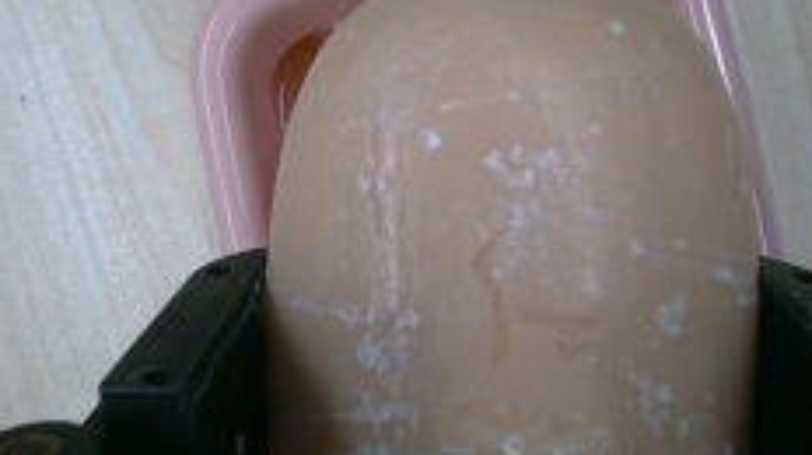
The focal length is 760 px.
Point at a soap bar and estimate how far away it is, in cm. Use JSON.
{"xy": [512, 239], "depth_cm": 7.2}
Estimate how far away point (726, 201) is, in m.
0.078
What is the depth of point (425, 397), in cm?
7.3
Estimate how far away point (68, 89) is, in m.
0.150
